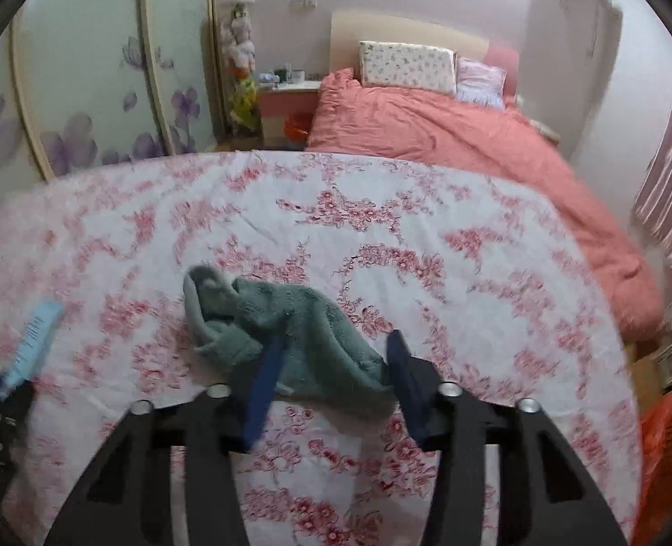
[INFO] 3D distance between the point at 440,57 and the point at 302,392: 2049 mm.
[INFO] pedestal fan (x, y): Not found.
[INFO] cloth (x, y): 291,328
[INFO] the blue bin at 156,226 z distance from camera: Blue bin not found.
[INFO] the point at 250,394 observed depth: 73 mm.
